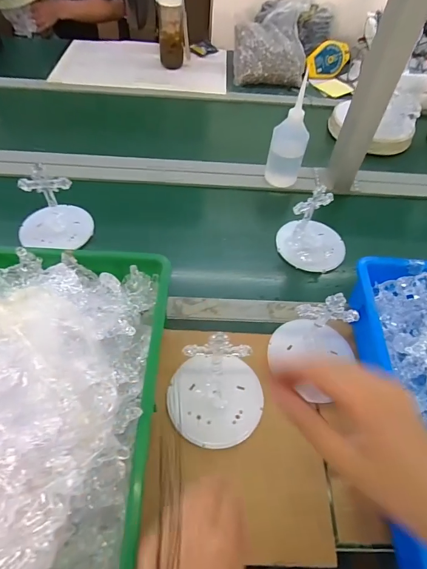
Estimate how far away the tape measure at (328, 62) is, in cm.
113.4
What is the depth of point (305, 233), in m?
0.595
